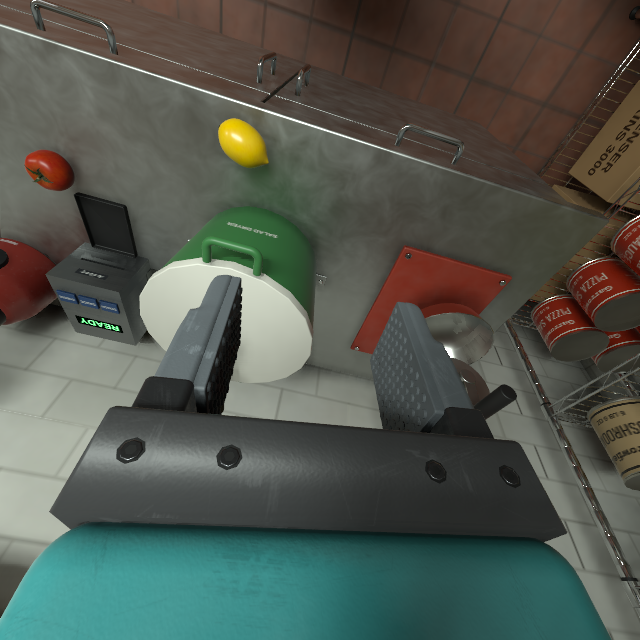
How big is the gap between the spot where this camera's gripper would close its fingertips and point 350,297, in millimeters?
584

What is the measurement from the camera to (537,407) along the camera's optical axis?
3.400 feet

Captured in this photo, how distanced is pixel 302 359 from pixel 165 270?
10.30 inches

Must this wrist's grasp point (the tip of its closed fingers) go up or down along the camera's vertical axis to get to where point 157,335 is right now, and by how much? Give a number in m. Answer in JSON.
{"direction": "down", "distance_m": 0.026}

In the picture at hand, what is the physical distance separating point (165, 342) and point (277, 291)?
0.261 meters

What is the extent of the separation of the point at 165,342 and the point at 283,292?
0.265 meters

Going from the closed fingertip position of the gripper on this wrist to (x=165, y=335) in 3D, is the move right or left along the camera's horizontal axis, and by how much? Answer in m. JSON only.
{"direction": "left", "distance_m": 0.271}

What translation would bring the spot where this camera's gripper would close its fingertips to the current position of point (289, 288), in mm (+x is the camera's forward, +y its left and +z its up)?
(325, 44, 50)

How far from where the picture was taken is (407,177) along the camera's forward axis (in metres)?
0.506

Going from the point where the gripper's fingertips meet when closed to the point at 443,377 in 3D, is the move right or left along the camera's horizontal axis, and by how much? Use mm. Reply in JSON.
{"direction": "right", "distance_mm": 42}

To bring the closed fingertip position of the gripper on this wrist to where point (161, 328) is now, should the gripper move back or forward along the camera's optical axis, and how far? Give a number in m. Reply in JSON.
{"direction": "forward", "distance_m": 0.384}

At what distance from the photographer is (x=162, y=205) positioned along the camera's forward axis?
58.8 cm

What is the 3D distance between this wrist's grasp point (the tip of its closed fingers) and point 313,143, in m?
0.456

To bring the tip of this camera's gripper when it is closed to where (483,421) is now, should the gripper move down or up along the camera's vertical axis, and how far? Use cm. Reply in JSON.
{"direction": "down", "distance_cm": 2.7}

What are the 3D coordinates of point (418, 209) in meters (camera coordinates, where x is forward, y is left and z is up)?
(0.543, -0.180, 0.201)

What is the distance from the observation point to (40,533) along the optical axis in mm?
530

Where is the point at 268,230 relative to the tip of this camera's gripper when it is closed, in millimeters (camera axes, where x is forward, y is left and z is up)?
(388, 87, 158)

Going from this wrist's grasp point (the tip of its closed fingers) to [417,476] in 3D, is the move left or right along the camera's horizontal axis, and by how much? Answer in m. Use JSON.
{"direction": "right", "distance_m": 0.023}

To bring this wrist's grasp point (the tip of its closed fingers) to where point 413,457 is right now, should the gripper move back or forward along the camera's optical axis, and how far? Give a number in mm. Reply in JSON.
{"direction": "back", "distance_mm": 66}

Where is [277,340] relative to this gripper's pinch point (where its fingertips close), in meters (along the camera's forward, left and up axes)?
(0.375, 0.070, -0.033)
